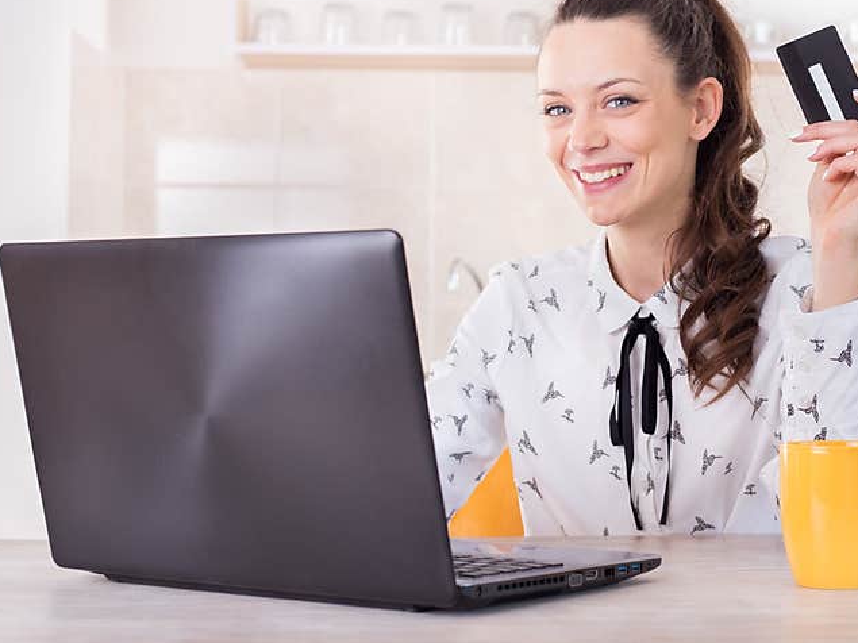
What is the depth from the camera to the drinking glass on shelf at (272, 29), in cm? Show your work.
Edges: (253, 27), (291, 27)
True size across the line of sight ≈ 8.2 cm
Apparent size = 291 - 253 = 38 px
Focal length ≈ 1340 px
Distance = focal length · true size / apparent size = 1340 · 8.2 / 38 = 289.2 cm
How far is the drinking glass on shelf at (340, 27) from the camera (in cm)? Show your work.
Edges: (338, 2), (338, 46)
True size across the line of sight ≈ 9.5 cm
Apparent size = 46 - 2 = 44 px
Distance = focal length · true size / apparent size = 1340 · 9.5 / 44 = 289.3 cm
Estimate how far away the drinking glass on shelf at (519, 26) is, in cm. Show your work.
Edges: (503, 28), (539, 28)
True size across the line of sight ≈ 7.9 cm
Apparent size = 539 - 503 = 36 px
Distance = focal length · true size / apparent size = 1340 · 7.9 / 36 = 294.1 cm
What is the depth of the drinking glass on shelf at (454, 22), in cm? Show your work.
Edges: (456, 3), (456, 46)
True size across the line of sight ≈ 9.4 cm
Apparent size = 46 - 3 = 43 px
Distance = focal length · true size / apparent size = 1340 · 9.4 / 43 = 292.9 cm
